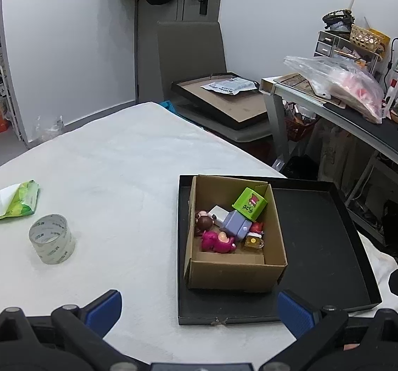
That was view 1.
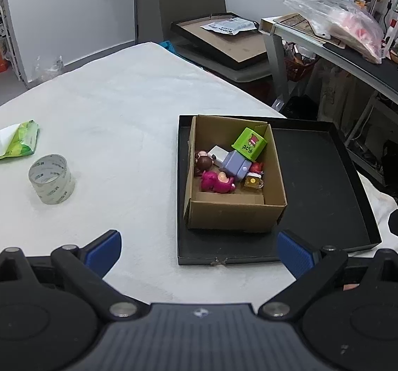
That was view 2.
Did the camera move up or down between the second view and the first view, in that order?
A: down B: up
B
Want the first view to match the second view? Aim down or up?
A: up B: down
B
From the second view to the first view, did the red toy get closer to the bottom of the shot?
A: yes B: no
A
